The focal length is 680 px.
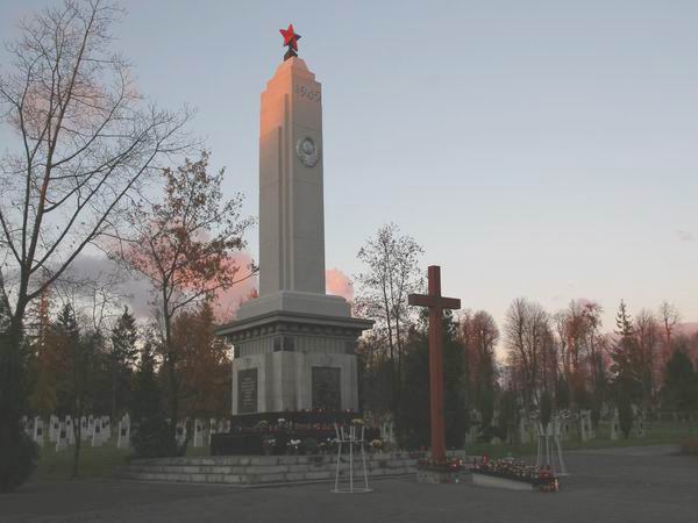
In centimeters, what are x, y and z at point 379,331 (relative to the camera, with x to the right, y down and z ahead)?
(164, 375, 3644)

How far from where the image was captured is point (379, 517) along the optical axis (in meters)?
9.74

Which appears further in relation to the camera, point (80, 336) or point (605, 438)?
point (605, 438)

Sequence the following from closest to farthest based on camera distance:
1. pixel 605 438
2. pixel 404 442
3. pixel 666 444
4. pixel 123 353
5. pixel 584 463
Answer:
1. pixel 584 463
2. pixel 404 442
3. pixel 666 444
4. pixel 605 438
5. pixel 123 353

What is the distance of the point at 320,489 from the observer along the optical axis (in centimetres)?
1418

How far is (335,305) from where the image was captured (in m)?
21.7

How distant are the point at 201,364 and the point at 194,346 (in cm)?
130

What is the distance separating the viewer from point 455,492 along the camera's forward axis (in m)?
12.7

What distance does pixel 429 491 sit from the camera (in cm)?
1298

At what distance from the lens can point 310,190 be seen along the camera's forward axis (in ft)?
73.8

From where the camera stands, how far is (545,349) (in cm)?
6712

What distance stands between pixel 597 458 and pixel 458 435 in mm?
4640

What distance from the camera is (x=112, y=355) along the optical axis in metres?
68.9

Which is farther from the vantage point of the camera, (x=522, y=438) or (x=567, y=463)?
(x=522, y=438)

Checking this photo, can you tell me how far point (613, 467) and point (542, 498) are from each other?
7.83 m

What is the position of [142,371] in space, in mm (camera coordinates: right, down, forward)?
(-7542, 4015, 25000)

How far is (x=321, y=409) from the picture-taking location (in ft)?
66.1

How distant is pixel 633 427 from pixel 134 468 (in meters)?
30.7

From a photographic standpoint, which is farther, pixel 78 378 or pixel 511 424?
pixel 511 424

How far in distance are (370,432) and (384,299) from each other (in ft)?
48.8

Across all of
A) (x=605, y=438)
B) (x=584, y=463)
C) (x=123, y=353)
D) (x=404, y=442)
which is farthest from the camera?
(x=123, y=353)

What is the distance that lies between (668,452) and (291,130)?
58.4 feet

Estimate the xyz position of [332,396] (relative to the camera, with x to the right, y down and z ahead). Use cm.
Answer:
(-51, 411, 2078)
